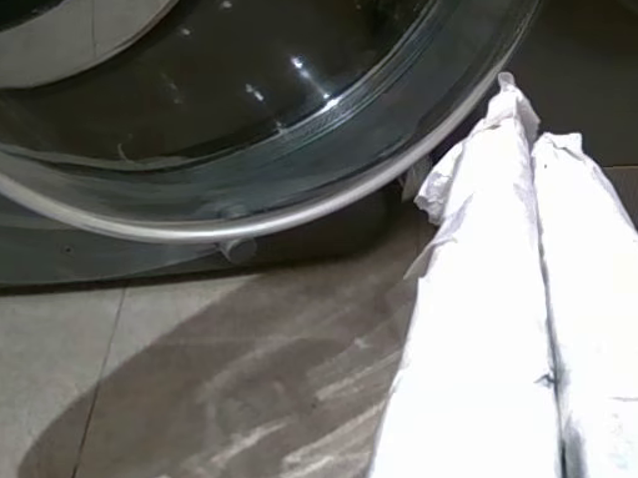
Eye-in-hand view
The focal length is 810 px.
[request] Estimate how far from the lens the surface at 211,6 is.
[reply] 0.69 m
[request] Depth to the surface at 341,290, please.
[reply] 0.95 m
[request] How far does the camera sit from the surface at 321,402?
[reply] 0.87 m
